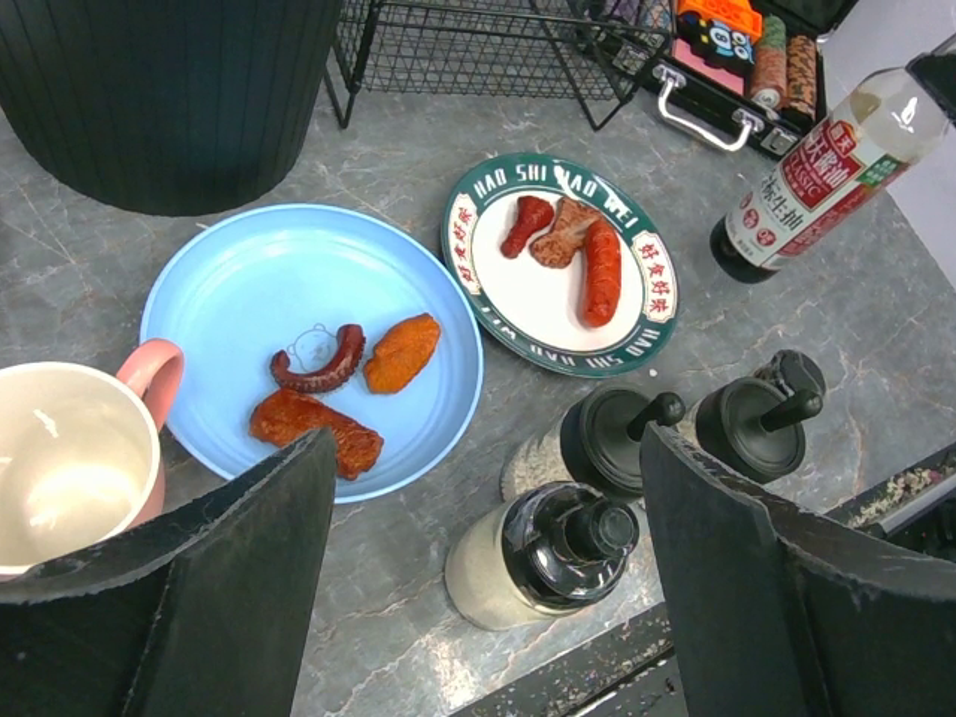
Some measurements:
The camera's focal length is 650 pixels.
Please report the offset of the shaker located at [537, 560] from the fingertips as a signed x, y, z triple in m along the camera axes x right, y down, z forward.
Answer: (0.020, 0.071, 0.141)
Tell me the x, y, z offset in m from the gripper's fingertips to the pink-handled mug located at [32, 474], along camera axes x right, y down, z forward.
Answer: (-0.217, 0.035, 0.152)
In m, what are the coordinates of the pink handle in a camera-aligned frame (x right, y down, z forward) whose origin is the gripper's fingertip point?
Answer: (-0.151, -0.013, 0.134)
